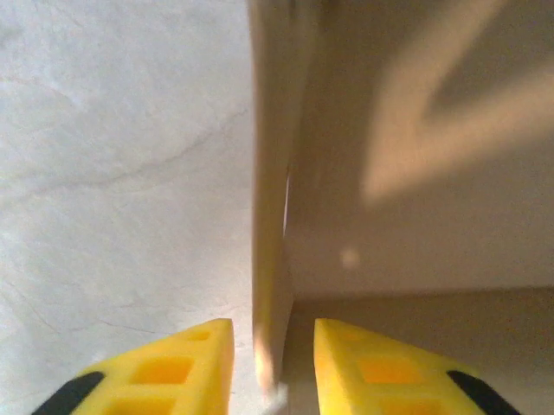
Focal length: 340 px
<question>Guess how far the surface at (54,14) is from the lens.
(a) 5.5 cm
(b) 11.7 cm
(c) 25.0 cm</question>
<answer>(c)</answer>
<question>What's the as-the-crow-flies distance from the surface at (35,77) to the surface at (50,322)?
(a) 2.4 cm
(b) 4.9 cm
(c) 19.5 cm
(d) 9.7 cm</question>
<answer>(c)</answer>
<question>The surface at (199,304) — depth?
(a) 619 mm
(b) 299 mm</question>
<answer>(b)</answer>
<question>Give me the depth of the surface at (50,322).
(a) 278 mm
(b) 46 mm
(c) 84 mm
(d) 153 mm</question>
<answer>(a)</answer>
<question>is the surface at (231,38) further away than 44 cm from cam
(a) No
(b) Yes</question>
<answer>(a)</answer>
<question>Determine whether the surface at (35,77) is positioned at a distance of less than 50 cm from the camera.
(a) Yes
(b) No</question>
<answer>(a)</answer>
